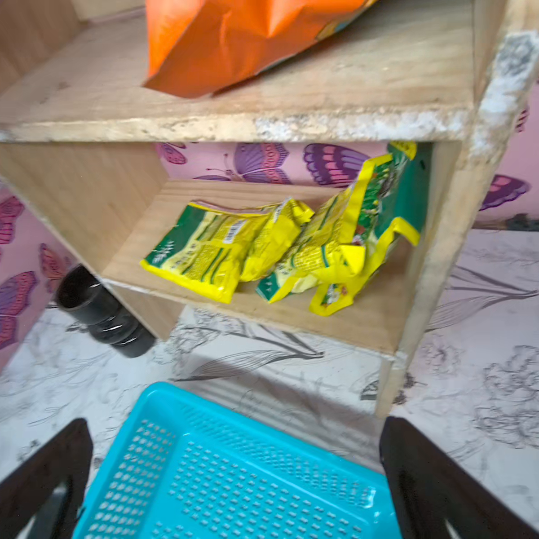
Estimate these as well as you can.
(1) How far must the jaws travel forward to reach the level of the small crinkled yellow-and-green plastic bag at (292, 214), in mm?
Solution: Approx. 232 millimetres.
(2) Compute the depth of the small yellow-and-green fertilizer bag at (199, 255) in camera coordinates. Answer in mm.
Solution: Around 365 millimetres.
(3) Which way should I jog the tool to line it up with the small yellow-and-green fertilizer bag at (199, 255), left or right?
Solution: Easy: left.
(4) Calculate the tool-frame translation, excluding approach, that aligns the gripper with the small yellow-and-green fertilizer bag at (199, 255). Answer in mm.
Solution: Move 50 millimetres left and 67 millimetres down.
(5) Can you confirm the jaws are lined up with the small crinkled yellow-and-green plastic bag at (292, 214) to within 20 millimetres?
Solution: no
